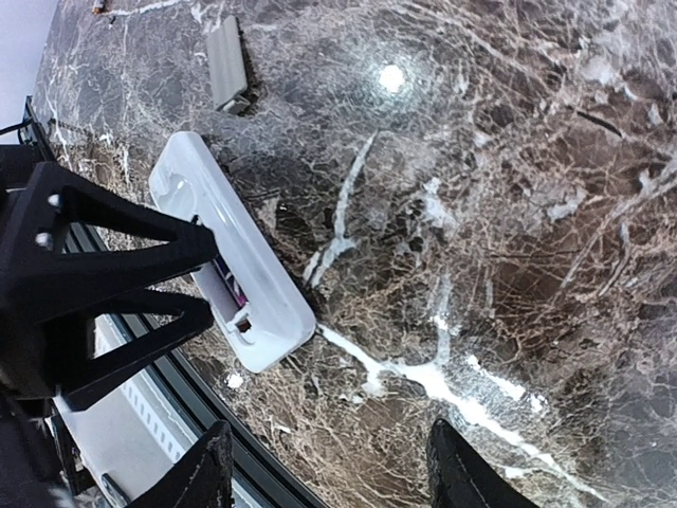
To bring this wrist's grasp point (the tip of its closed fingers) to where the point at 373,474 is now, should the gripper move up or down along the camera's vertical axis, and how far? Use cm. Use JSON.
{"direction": "down", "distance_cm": 5.8}

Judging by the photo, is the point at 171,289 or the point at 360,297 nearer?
the point at 360,297

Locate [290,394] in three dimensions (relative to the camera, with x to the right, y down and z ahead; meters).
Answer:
(-0.020, 0.072, 0.179)

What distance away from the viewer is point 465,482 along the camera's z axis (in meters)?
0.06

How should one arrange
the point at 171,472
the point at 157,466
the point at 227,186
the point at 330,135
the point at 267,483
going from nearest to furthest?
1. the point at 171,472
2. the point at 330,135
3. the point at 227,186
4. the point at 267,483
5. the point at 157,466

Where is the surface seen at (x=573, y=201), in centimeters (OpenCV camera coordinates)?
(8.2, -1.8, 10.1)

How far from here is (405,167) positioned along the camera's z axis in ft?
0.43

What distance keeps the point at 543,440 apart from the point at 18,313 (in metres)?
0.19

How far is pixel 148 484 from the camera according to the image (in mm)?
317

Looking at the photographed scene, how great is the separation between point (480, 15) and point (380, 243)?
9.8cm

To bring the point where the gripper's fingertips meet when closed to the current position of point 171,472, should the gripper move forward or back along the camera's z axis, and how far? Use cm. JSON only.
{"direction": "back", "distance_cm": 2.9}

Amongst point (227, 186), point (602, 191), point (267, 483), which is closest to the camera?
point (602, 191)

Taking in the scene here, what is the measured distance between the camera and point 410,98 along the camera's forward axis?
4.97 inches

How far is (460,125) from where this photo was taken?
0.388 feet

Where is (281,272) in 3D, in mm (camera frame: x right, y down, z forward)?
(-21, 8, 159)

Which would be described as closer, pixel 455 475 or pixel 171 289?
pixel 455 475

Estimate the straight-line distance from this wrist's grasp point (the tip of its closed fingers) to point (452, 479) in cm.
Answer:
3.6

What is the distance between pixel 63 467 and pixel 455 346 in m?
0.91

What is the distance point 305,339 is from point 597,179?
13.2 cm

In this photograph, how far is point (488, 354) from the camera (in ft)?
0.40

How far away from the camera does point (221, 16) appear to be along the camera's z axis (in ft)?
0.57

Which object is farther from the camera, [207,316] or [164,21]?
[164,21]

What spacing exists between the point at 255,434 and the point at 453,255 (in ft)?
0.52

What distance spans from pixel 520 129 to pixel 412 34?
2.21 inches

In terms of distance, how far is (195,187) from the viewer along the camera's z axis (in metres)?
0.18

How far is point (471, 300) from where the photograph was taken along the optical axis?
125 millimetres

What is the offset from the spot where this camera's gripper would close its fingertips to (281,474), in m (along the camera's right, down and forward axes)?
(-0.029, 0.083, 0.100)
